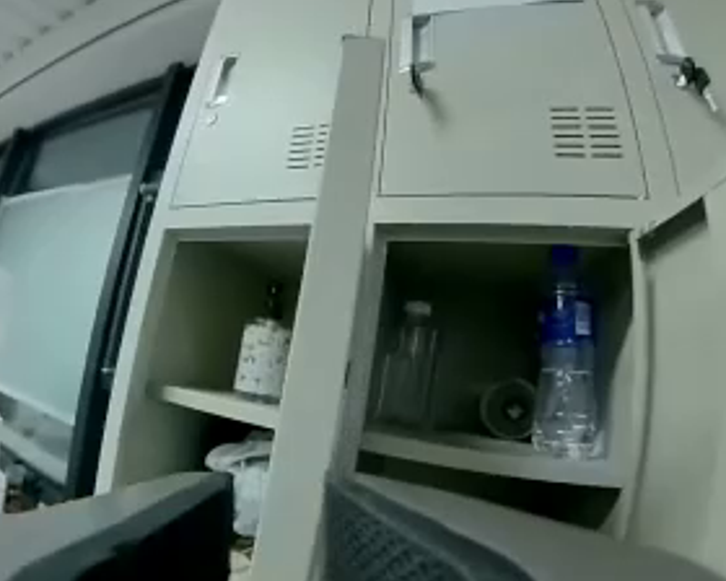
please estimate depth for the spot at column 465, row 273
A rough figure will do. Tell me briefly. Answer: About 0.5 metres.
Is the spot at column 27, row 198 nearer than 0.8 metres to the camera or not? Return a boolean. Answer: False
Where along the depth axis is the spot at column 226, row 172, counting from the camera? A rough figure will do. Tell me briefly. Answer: Its depth is about 0.5 metres.
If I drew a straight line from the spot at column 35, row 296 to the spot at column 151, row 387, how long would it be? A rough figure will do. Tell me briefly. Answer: Roughly 2.0 metres.
